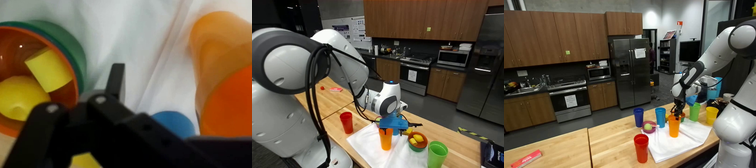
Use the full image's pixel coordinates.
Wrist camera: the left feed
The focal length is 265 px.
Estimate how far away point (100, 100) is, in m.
0.112
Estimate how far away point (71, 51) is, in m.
0.254
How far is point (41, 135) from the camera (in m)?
0.090
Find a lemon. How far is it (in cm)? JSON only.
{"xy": [20, 98], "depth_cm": 25.8}
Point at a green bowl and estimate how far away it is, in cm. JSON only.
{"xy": [72, 48], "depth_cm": 26.0}
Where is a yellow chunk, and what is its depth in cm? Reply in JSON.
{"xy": [49, 70], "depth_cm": 24.5}
